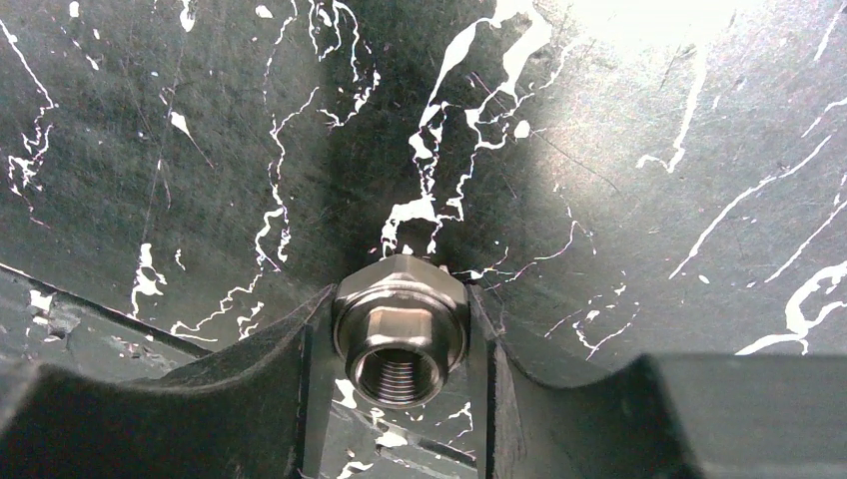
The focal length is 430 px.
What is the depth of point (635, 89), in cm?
10.8
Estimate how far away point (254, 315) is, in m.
0.169
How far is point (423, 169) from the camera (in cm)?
12.6
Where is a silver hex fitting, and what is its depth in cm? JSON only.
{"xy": [401, 313], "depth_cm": 11.7}
